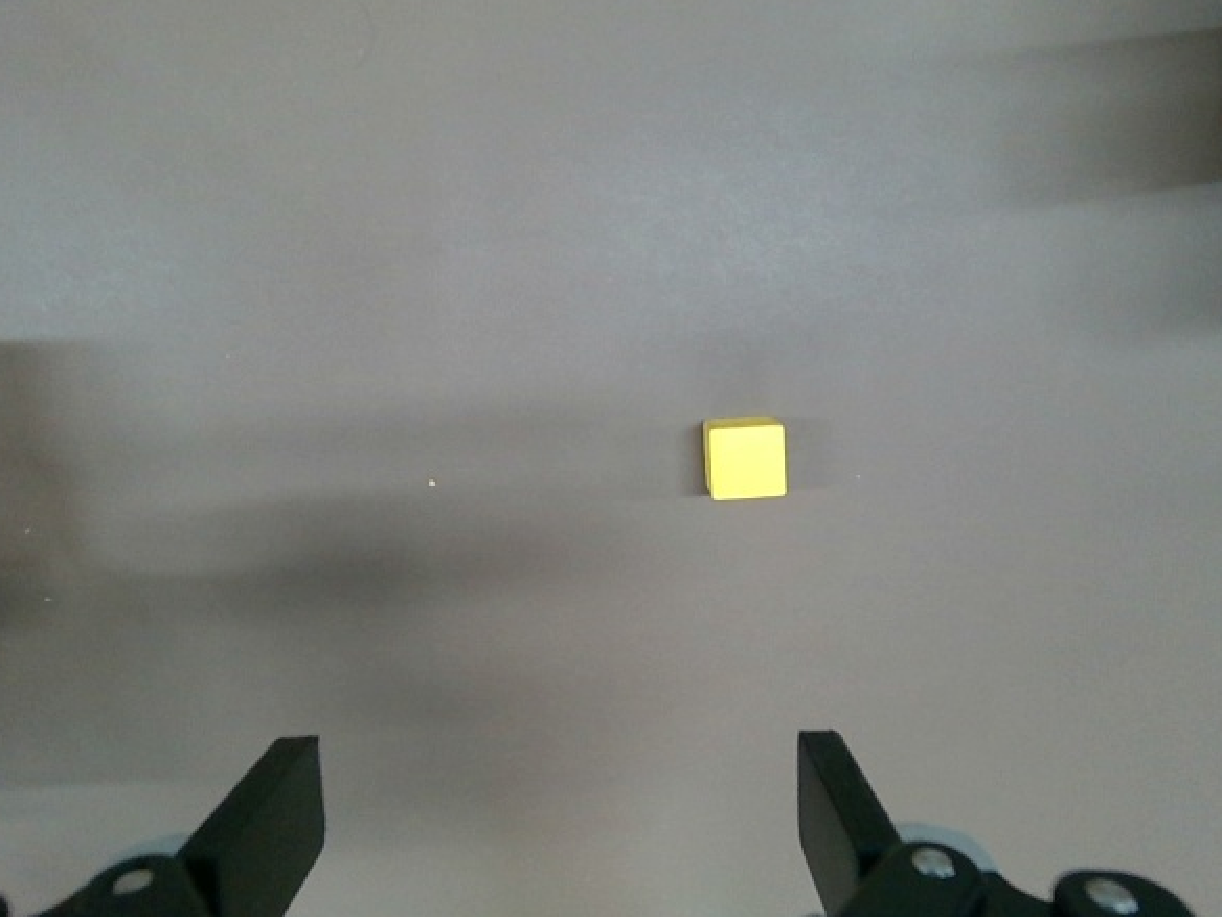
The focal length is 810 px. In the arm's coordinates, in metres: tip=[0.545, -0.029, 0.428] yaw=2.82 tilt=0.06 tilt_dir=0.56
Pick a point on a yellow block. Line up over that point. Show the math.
Yellow block: at (741, 449)
Spot straight below the gripper: (616, 438)
Offset right in the image ≈ 0.085 m
Offset up in the image ≈ -0.001 m
Image right, in the arm's axes = (cos(yaw), sin(yaw)) = (cos(2.82), sin(2.82)) = (-0.949, 0.316)
Image up, in the arm's axes = (-sin(yaw), cos(yaw)) = (-0.316, -0.949)
Move = offset right × image right + offset up × image up = 0.085 × (-0.949, 0.316) + (-0.001) × (-0.316, -0.949) = (-0.080, 0.028) m
Target = tip + move = (0.545, -0.029) + (-0.080, 0.028) = (0.465, -0.001) m
Distance to move = √((-0.080)² + 0.028²) = 0.085 m
Lined up before moving (within 0.02 m)? 0.085 ≥ 0.02, so no
